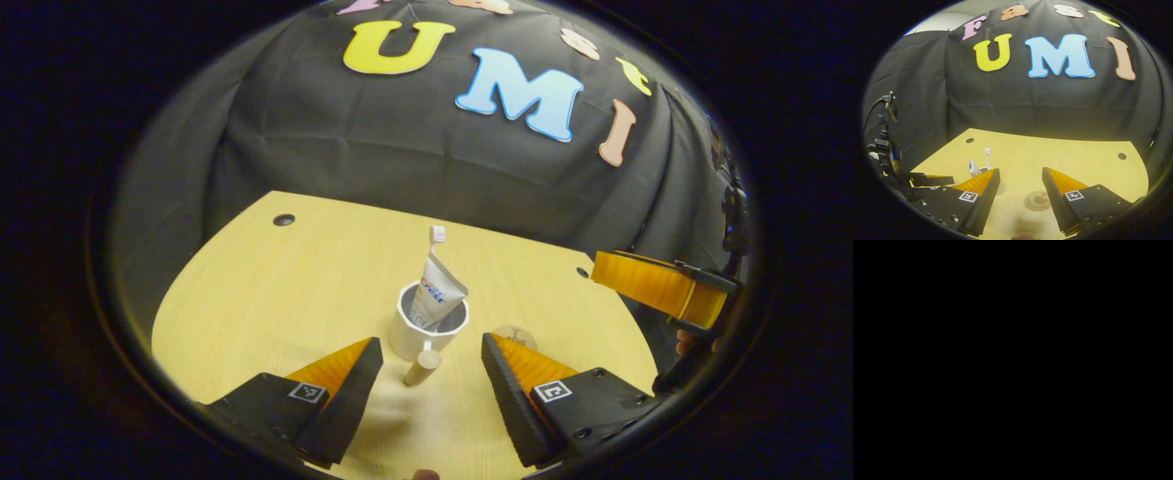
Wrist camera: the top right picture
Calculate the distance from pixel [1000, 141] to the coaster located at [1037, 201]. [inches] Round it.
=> 15
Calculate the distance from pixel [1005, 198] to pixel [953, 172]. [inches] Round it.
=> 10
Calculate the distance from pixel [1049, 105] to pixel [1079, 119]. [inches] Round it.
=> 7
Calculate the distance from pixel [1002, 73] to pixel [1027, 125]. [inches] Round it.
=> 16
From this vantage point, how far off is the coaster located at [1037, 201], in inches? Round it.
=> 8
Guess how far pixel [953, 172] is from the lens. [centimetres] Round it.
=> 34
